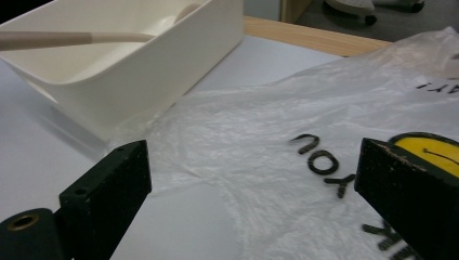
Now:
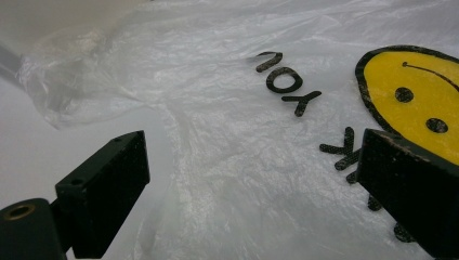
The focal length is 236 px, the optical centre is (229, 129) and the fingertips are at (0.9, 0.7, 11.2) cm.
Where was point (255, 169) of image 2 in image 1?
[309, 246]
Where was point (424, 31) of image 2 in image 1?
[438, 122]
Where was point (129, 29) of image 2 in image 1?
[184, 110]
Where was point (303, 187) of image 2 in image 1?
out of view
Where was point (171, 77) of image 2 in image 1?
[225, 156]
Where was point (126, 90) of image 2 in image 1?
[186, 167]
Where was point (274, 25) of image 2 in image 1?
[308, 109]
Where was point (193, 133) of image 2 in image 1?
[251, 211]
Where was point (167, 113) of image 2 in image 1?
[224, 189]
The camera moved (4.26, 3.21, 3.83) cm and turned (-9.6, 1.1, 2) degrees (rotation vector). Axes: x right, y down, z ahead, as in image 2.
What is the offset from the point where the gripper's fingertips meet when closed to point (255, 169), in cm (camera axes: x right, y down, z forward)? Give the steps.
Match in image 1: (309, 246)
Lens distortion: small
With the camera's turn undone = (309, 246) rotated by (9.6, -1.1, -2) degrees = (302, 197)
Shift in x = 302 - 255 = 47 px
Pixels from centre = 302 - 229 = 73 px
Depth = (focal length · move right - pixels from centre · move ahead) / shift = (236 · 4.26 - 73 · 3.83) / 47 = (1005.36 - 279.59) / 47 = 725.77 / 47 = 15.4 cm
Right of the camera = (x - centre x) · depth / focal length = (255 - 229) · 15.4 / 236 = 1.7 cm
Down from the camera = (y - centre y) · depth / focal length = (169 - 129) · 15.4 / 236 = 2.6 cm
From the fingertips = (right, down, depth) - fingertips = (1.7, 2.6, 15.4) - (0.9, 0.7, 11.2) = (0.8, 1.9, 4.2) cm
Between the fingers? no
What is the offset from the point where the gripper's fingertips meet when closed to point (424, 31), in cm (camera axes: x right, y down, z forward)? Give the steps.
Match in image 1: (438, 122)
Lens distortion: small
With the camera's turn undone = (438, 122) rotated by (9.6, -1.1, -2) degrees = (433, 75)
Shift in y = 75 - 31 = 44 px
Pixels from centre = 75 - 129 = -54 px
Depth = (focal length · move down - pixels from centre · move ahead) / shift = (236 · 3.21 - (-54) · 3.83) / 44 = (757.56 - (-206.82)) / 44 = 964.38 / 44 = 21.9 cm
Right of the camera ≈ 18.3 cm
Down from the camera ≈ -9.2 cm
From the fingertips = (right, down, depth) - fingertips = (18.3, -9.2, 21.9) - (0.9, 0.7, 11.2) = (17.4, -9.9, 10.7) cm
Between the fingers? no
